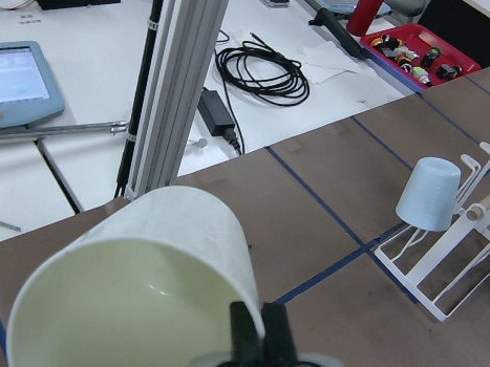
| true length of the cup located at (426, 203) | 10.2 cm. |
